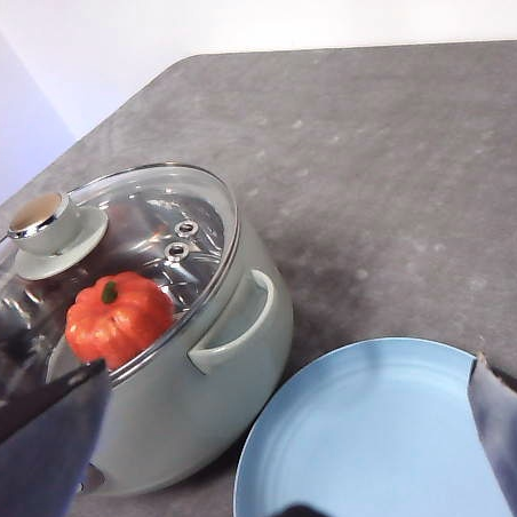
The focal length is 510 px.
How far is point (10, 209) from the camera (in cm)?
82.4
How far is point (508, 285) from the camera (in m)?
0.412
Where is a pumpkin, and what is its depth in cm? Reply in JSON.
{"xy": [120, 319], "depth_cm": 38.7}
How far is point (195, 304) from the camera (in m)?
0.314
